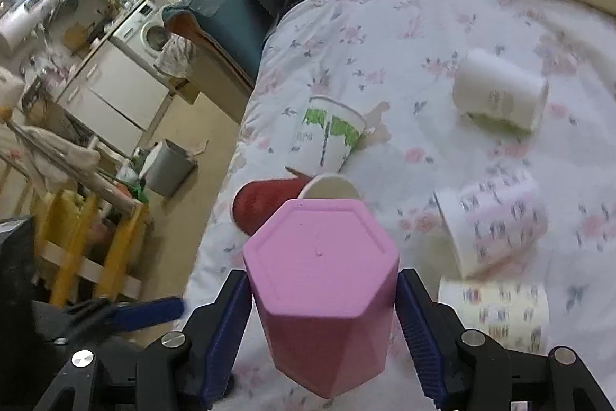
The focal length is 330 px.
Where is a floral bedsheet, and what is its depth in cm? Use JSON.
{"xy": [419, 9], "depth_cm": 44.1}
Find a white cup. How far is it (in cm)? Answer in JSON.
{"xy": [331, 128], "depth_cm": 32.3}
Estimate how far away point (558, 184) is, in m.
0.223
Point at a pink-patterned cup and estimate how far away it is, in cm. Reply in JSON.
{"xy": [499, 215], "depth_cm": 18.9}
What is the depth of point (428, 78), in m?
0.364
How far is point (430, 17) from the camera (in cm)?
41.8
